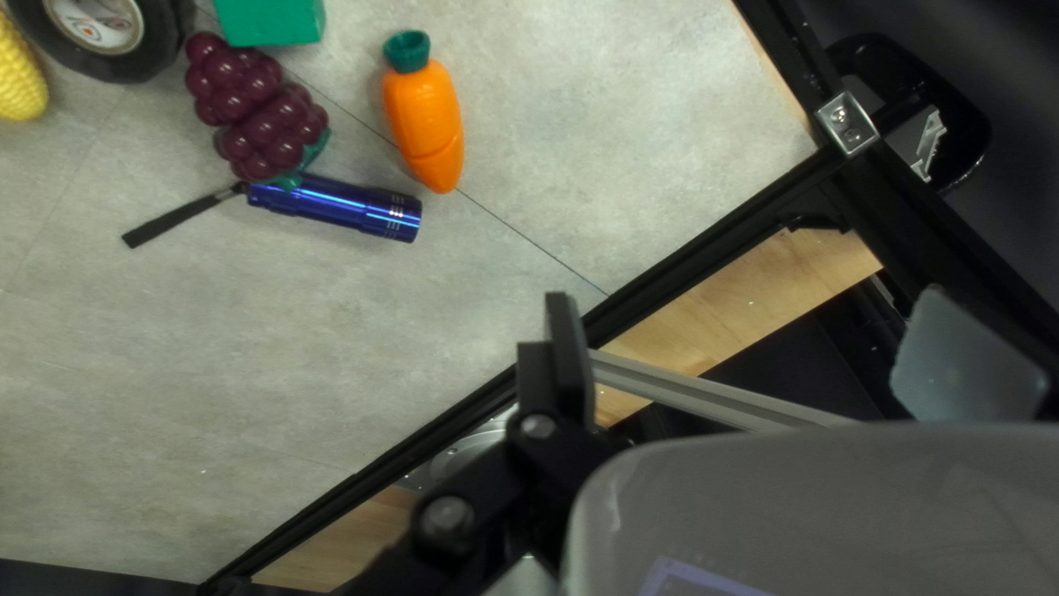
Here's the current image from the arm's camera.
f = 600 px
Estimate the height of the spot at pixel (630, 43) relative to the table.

0.0 centimeters

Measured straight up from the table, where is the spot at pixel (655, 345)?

0.0 centimeters

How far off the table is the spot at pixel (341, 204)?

2.0 centimeters

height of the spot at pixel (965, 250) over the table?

10.2 centimeters

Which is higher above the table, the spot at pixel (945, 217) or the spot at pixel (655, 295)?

the spot at pixel (945, 217)

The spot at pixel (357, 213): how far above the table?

2.1 centimeters

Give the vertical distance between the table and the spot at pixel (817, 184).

1.9 centimeters

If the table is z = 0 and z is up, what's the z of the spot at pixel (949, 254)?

10.0 centimeters

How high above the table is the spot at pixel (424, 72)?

2.3 centimeters

